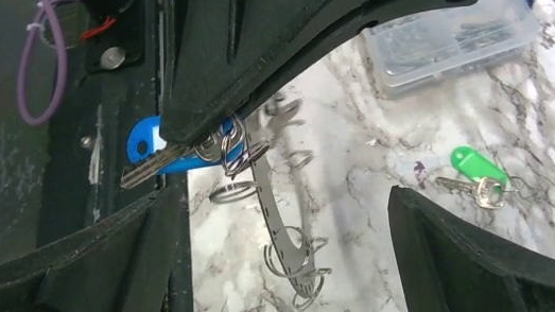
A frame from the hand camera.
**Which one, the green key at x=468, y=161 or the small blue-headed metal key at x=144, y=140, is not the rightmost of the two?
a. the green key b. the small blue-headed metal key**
b

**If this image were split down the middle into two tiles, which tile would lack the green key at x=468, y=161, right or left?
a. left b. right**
a

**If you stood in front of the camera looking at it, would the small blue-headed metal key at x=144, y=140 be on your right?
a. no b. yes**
b

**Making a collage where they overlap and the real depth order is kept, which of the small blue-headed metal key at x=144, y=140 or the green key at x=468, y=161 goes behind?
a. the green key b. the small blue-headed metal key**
a

